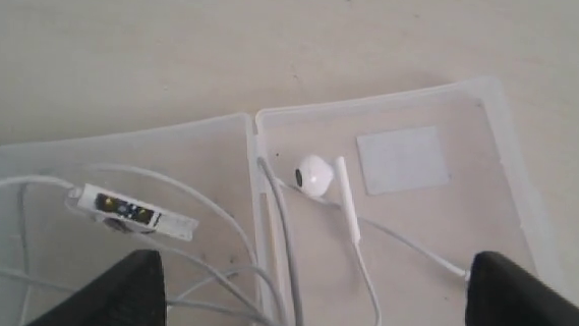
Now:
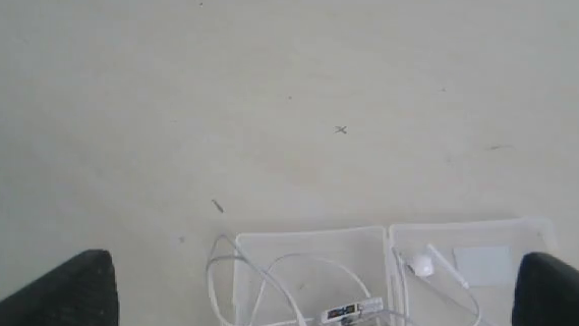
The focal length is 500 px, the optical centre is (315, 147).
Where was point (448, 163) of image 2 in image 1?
[346, 6]
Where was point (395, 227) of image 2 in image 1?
[265, 113]
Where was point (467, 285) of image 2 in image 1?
[377, 193]
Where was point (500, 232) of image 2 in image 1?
[424, 107]
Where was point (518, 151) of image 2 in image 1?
out of view
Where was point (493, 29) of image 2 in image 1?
out of view
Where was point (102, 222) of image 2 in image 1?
out of view
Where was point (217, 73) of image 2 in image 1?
out of view
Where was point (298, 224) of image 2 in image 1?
[112, 121]
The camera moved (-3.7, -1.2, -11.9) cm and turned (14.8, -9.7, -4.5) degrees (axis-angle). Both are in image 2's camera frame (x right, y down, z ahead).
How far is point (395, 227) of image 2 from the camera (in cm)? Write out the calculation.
Match in image 1: (265, 113)
Lens distortion: small
Without the rotation = (265, 113) rotated by (-14.8, 9.7, 4.5) degrees = (348, 243)
Parallax in x = 348 - 395 = -47 px
Pixels from centre = 348 - 315 = 33 px
Depth = (focal length * move right - pixels from centre * move ahead) / parallax = (500 * (-3.7) - 33 * (-11.9)) / (-47) = (-1850 - (-392.7)) / (-47) = -1457.3 / (-47) = 31.0 cm
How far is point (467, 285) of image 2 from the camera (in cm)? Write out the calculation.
Match in image 1: (377, 193)
Lens distortion: small
Without the rotation = (377, 193) rotated by (-14.8, 9.7, 4.5) degrees = (463, 343)
Parallax in y = 343 - 285 = 58 px
Pixels from centre = 343 - 147 = 196 px
Depth = (focal length * move down - pixels from centre * move ahead) / parallax = (500 * (-1.2) - 196 * (-11.9)) / 58 = (-600 - (-2332.4)) / 58 = 1732.4 / 58 = 29.9 cm
